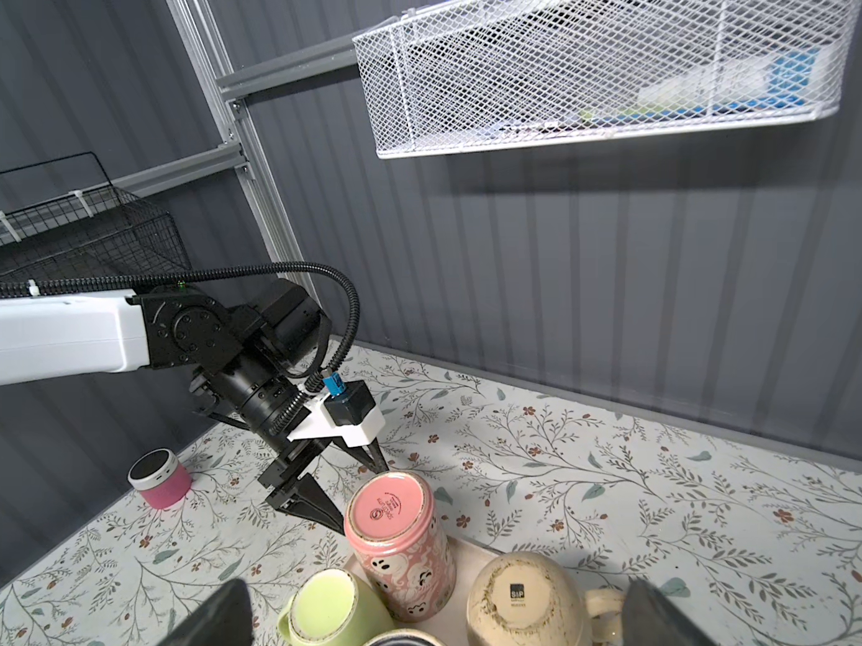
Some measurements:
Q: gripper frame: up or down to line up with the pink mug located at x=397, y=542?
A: Down.
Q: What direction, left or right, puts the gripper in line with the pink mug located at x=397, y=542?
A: Left.
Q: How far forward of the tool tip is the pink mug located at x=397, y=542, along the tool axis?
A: Approx. 18.9 centimetres.
